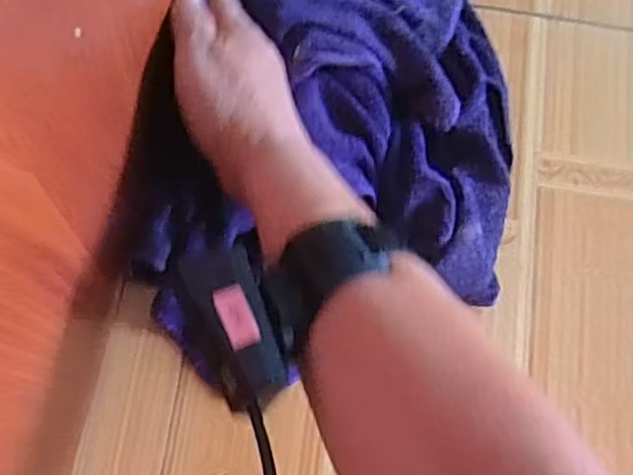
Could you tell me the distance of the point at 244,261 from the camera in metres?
0.304

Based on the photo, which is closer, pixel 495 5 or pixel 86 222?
pixel 86 222

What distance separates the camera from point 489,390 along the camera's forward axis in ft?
0.831

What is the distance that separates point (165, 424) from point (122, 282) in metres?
0.088

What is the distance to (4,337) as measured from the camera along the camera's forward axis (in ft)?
0.762

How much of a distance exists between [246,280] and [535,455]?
0.431 feet

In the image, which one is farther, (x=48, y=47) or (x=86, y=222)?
(x=86, y=222)

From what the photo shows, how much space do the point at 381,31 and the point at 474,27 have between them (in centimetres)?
7.4

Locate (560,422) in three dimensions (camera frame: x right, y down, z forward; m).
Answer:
(0.081, 0.063, 0.247)

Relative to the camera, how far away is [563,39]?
51.6cm

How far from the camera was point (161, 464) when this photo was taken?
1.273 feet

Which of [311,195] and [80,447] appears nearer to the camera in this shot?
[311,195]

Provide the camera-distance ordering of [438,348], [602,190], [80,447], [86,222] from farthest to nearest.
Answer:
[602,190] → [80,447] → [86,222] → [438,348]

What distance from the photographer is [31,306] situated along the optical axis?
0.256 metres

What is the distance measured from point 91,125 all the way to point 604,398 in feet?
1.077

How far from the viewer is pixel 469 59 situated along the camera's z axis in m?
0.472

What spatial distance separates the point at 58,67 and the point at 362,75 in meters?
0.218

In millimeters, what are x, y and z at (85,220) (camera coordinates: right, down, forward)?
(-106, -7, 314)

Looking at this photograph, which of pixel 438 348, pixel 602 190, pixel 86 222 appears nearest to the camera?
pixel 438 348

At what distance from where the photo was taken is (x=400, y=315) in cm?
27.5

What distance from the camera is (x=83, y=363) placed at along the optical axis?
35.6cm

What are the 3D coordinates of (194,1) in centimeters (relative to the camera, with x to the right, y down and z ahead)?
(-7.0, -12.9, 39.9)

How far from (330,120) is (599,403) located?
22.9 centimetres
